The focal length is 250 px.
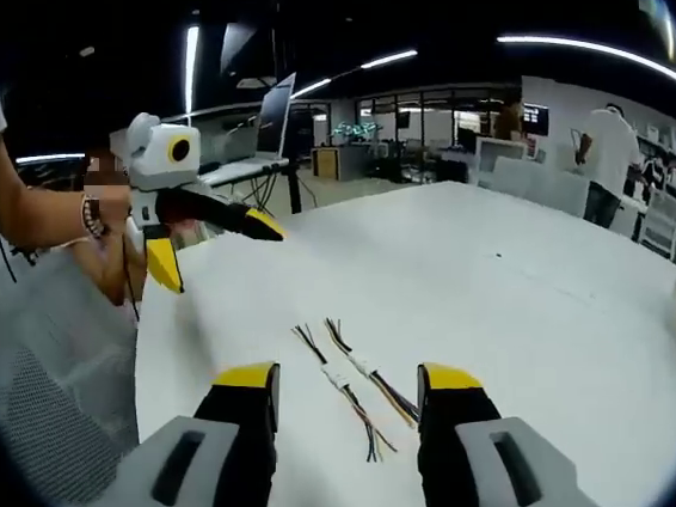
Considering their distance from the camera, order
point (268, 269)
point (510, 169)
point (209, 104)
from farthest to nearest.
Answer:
1. point (209, 104)
2. point (510, 169)
3. point (268, 269)

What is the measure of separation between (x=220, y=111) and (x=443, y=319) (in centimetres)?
589.0

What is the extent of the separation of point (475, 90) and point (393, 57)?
169.7cm

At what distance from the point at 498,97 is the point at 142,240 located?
5333 millimetres

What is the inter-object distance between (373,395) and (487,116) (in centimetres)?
511.2

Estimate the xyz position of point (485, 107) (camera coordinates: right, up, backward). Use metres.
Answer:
(2.752, 2.761, -3.565)

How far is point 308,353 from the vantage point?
9.85 inches

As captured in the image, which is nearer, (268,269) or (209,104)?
(268,269)

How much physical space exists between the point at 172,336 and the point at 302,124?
553.9 centimetres

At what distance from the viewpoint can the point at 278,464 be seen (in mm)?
139

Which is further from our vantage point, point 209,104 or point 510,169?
point 209,104

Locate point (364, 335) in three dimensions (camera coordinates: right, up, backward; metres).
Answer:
(0.030, -0.091, -0.270)

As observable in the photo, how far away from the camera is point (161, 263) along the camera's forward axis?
150 mm

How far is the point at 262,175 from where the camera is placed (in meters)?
0.612

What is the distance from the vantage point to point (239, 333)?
0.926ft

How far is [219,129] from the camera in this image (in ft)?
15.130

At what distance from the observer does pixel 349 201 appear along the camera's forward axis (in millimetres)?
778

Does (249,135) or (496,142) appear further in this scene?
(249,135)

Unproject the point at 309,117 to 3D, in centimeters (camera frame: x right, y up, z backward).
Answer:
(-62.0, 297.3, -496.0)

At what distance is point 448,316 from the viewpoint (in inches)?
11.07

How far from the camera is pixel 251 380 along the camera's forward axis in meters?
0.087

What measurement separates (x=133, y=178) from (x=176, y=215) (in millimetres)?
68

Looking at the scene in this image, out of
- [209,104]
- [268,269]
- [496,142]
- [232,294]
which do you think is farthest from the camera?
[209,104]
